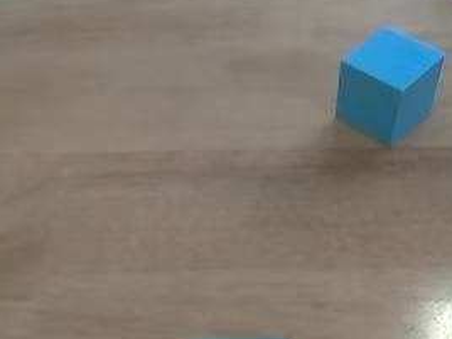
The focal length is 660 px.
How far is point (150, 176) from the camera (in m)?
0.278
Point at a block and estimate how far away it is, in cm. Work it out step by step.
Position in the image: (388, 83)
Endpoints: (366, 132), (409, 37)
Span in pixels = √((409 - 366)² + (132 - 37)²) = 104 px
Physical span ≈ 4.1 cm
Depth = focal length × physical span / span in pixels = 660 × 4.1 / 104 = 26.0 cm
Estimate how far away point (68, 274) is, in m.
0.251
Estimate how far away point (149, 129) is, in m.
0.296
